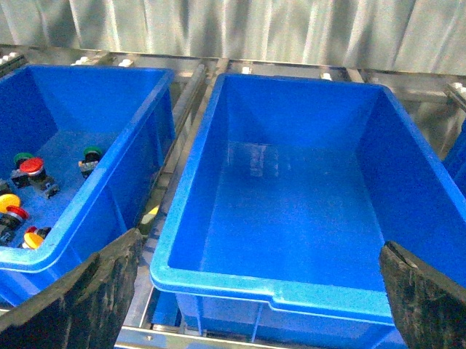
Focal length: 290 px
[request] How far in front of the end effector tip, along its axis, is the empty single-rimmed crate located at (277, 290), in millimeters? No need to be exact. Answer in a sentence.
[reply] Moving straight along its axis, the tool tip reaches the level of the empty single-rimmed crate located at (277, 290) after 93 millimetres.
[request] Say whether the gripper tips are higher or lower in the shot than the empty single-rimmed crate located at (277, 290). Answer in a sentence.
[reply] The gripper tips are higher in the shot.
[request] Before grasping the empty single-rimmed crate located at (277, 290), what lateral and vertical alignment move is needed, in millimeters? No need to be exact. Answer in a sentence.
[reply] The sideways and vertical offset from the gripper's axis to the empty single-rimmed crate located at (277, 290) is 29 millimetres right and 143 millimetres down.
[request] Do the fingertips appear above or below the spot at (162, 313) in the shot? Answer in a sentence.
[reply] The fingertips appear above the spot at (162, 313) in the shot.
